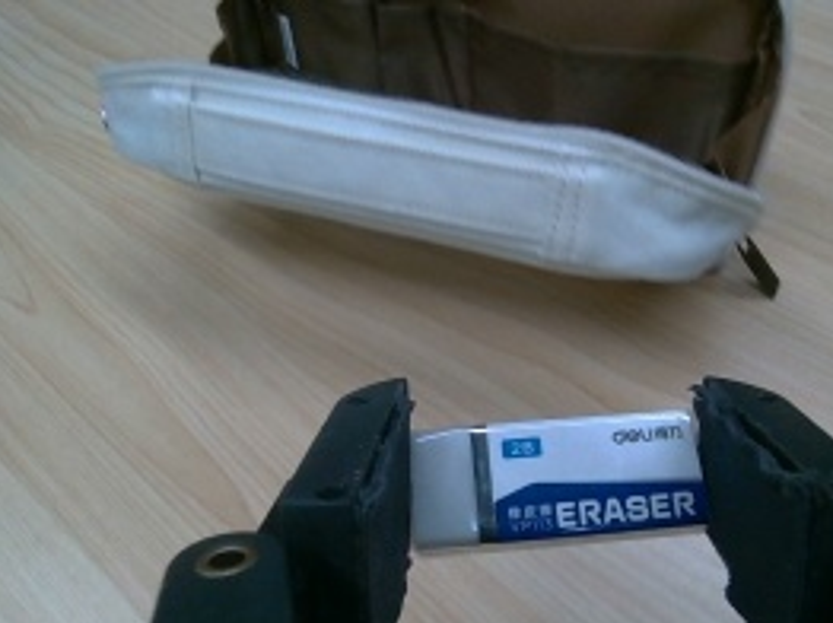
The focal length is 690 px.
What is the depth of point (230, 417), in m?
0.239
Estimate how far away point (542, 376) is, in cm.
24.4
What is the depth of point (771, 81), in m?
0.223
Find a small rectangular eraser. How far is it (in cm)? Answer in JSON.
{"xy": [557, 487], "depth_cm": 9.0}
